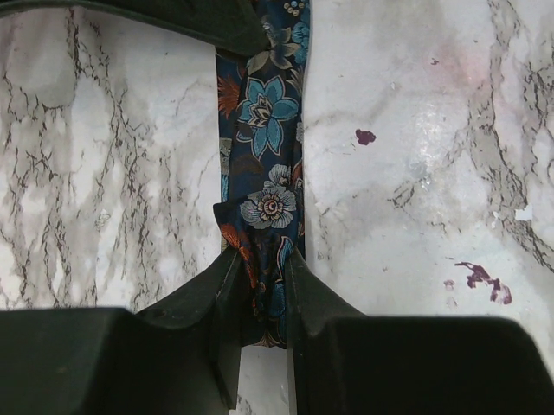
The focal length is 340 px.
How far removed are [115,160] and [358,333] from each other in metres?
0.18

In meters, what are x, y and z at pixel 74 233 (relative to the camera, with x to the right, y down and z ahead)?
(-0.110, 0.011, 0.180)

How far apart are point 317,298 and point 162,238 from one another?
111 mm

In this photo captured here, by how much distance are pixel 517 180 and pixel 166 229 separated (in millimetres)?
165

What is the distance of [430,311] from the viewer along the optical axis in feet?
0.48

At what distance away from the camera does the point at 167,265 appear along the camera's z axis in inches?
6.63

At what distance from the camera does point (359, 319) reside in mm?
33

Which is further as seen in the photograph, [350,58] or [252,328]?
[350,58]

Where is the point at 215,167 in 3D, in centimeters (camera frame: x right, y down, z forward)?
(-3.3, -2.3, 17.2)

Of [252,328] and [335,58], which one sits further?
[335,58]

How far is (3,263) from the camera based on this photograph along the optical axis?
0.606 feet

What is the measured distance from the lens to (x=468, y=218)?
0.15 m

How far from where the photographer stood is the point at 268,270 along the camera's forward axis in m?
0.13

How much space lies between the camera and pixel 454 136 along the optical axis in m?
0.15

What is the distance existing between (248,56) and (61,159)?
11.9cm

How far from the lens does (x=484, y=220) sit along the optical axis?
0.484 ft

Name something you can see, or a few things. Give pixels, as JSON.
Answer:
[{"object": "tie", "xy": [269, 156]}]

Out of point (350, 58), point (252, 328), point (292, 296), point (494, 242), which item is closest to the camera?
point (292, 296)
